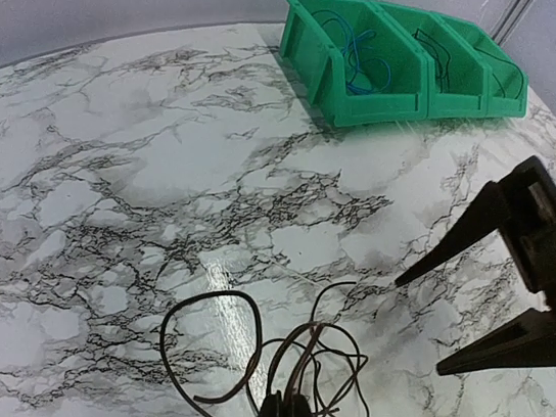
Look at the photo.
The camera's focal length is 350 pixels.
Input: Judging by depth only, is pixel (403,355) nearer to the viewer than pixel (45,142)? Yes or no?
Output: yes
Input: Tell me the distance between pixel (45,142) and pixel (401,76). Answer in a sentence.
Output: That's roughly 38.3 cm.
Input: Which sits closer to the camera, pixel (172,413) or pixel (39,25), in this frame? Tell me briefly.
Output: Pixel (172,413).
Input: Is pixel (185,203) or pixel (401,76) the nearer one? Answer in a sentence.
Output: Pixel (185,203) is the nearer one.
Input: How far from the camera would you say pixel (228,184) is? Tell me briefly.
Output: Close to 29.2 cm.
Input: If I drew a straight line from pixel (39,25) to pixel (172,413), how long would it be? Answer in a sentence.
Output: They're about 46.9 cm apart.
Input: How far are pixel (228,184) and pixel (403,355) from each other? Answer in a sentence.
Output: The distance is about 20.0 cm.
